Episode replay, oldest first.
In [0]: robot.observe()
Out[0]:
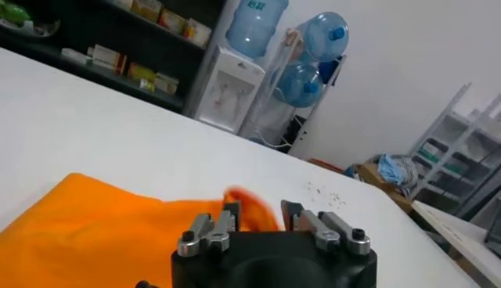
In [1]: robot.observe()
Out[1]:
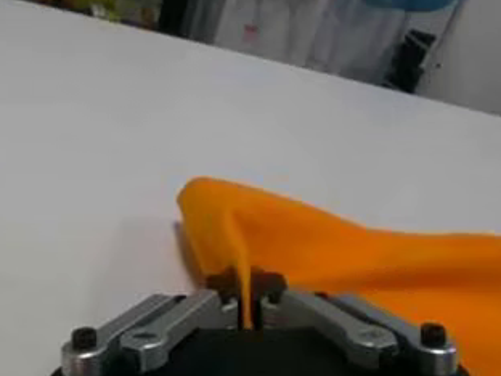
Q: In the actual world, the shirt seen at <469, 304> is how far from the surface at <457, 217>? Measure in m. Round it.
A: About 0.13 metres apart.
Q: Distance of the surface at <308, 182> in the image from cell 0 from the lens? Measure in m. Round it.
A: Around 0.60 metres.
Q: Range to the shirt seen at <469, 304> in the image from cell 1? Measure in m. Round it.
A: Somewhere near 0.29 metres.
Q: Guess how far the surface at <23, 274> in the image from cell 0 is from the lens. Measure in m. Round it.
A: 0.19 metres from the camera.
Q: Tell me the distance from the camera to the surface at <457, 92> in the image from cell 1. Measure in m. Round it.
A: The camera is 2.22 metres from the surface at <457, 92> in the image from cell 1.
